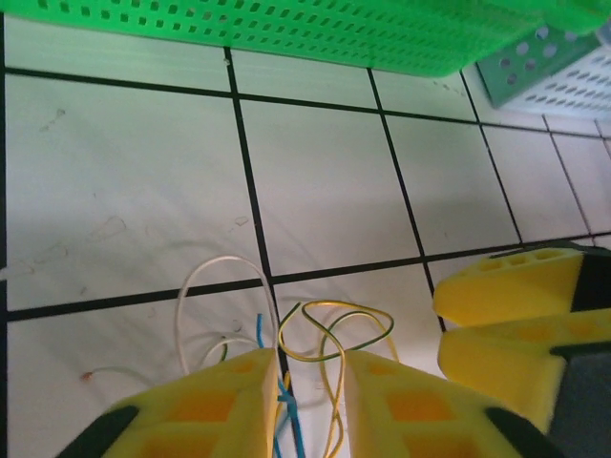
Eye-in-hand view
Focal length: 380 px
<question>At what distance from the camera does pixel (283, 21) appear in mm? Answer in a sentence.</question>
<answer>I'd say 179 mm.</answer>
<question>What is the distance between the camera and pixel (313, 57) in mm? Tell me briefly.</question>
<answer>Maybe 222 mm.</answer>
<question>Which one is closer to the lens, pixel (411, 357) or pixel (539, 423), in this image? Answer in a sentence.</question>
<answer>That's pixel (539, 423).</answer>
<question>Pixel (228, 83) further away than pixel (565, 210)? (yes/no)</question>
<answer>no</answer>
<question>Can you estimate how far pixel (539, 423) is from pixel (313, 57) in mm? Tell me briefly.</question>
<answer>Roughly 205 mm.</answer>
<question>How far into the scene is pixel (415, 97), counting from the camera in mm? Answer in a sentence.</question>
<answer>The depth is 269 mm.</answer>
<question>In the actual world, pixel (415, 97) is how far from pixel (228, 83) in mm? Tell me briefly.</question>
<answer>About 139 mm, straight-line.</answer>
